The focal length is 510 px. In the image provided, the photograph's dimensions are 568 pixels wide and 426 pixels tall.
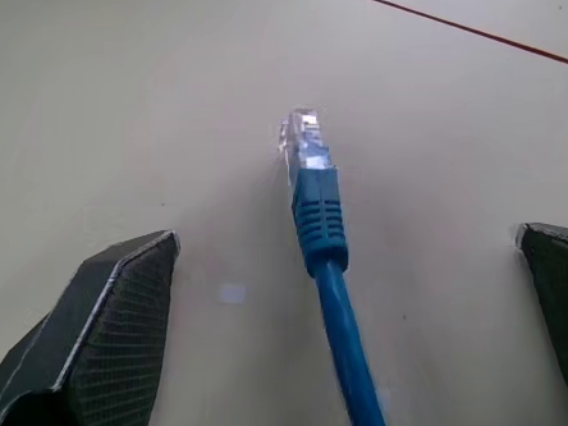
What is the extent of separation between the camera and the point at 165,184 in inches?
4.78

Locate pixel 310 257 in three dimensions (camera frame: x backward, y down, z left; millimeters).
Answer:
(-91, 8, -5)

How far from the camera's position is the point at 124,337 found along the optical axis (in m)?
0.071

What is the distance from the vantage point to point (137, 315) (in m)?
0.077

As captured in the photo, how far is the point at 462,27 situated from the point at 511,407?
0.113 metres

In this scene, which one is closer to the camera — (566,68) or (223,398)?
(223,398)

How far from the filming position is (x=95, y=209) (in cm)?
11.8

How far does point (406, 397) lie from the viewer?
0.291 ft

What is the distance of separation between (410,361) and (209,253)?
1.84 inches

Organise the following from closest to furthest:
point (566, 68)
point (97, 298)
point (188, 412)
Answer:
point (97, 298) → point (188, 412) → point (566, 68)

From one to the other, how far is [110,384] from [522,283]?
0.079 m

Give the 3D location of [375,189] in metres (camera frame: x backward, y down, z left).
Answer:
(-0.116, -0.005, -0.021)

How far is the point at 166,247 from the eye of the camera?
91 millimetres

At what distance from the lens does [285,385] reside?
9.0 cm

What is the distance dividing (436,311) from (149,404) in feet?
0.183

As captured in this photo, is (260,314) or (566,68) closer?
(260,314)

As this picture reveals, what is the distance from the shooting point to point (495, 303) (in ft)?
0.322

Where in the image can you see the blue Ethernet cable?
(329,265)
